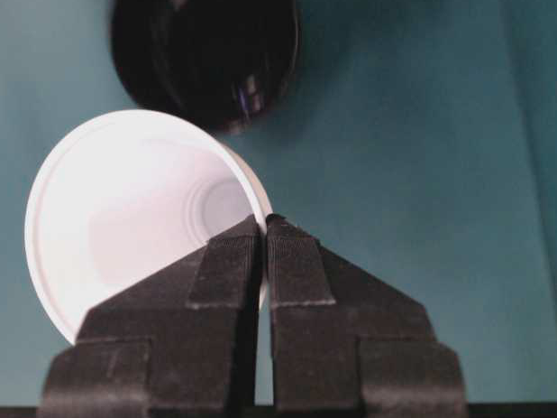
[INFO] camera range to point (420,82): 10.7 in.
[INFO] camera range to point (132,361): 3.1 in.
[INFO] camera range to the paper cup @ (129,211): 7.5 in.
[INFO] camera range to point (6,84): 11.5 in.
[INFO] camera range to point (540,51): 10.4 in.
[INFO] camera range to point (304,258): 4.4 in.
